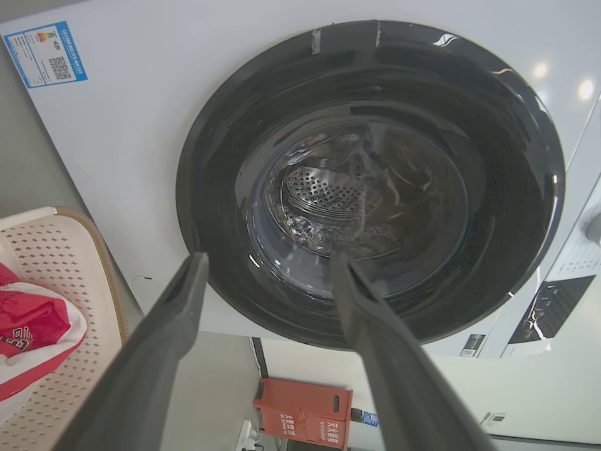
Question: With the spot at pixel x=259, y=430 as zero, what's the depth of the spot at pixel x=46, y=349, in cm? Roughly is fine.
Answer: -153 cm

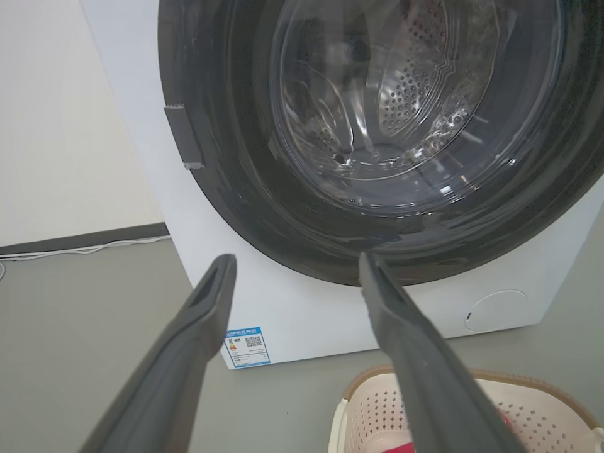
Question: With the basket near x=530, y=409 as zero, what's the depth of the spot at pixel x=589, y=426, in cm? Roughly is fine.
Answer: -6 cm

